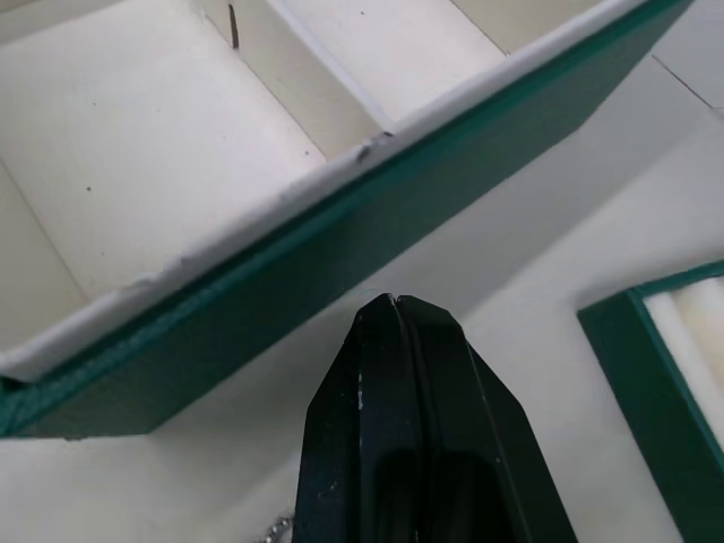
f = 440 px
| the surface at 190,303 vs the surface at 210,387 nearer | surface at 190,303 |
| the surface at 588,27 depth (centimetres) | 7.8 |
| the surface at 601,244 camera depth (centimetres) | 13.6 |
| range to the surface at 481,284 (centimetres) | 12.5 |
